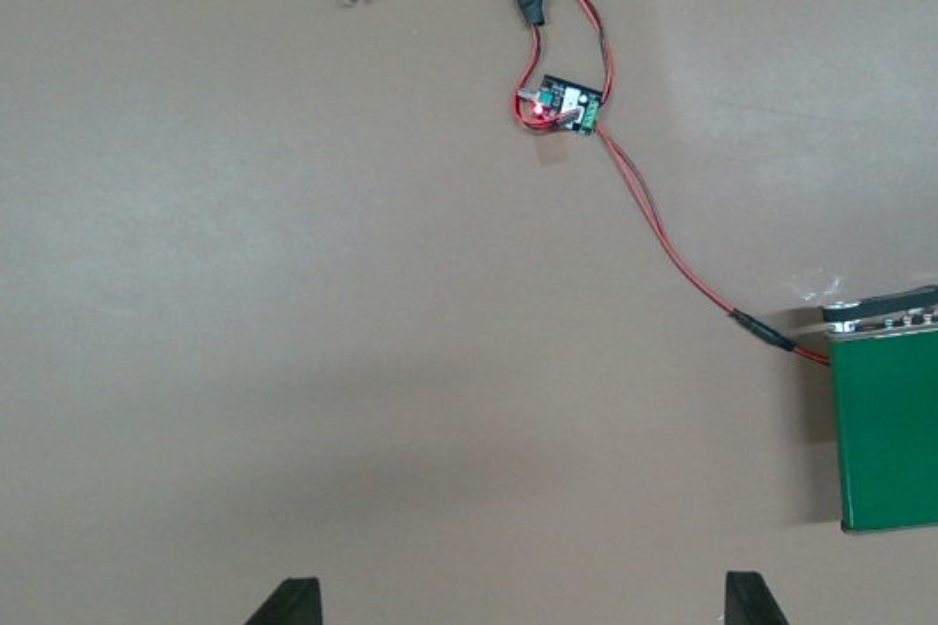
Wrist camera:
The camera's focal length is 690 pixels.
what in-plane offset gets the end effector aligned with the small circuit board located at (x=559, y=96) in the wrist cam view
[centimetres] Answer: right 0.0, up 21.5
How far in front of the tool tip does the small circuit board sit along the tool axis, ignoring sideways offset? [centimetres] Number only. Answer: 39.4
